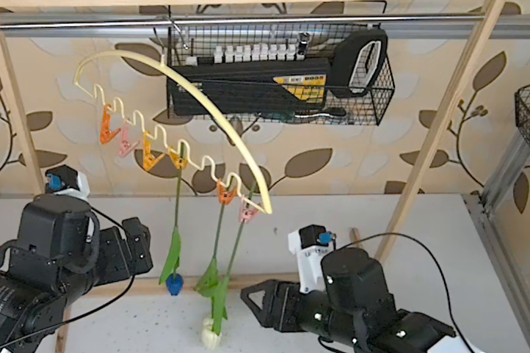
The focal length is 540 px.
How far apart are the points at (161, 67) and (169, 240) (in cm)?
32.1
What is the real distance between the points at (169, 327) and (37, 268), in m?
0.53
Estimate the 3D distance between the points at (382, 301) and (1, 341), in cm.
41.5
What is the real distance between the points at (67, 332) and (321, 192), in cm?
64.4
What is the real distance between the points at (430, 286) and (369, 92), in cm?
40.6
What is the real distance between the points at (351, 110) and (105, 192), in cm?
58.2
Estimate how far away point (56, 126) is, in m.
1.12
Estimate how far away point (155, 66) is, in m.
0.71
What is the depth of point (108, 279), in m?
0.64
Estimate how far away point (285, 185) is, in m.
1.25
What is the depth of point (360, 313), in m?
0.63
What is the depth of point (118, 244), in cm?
62.7
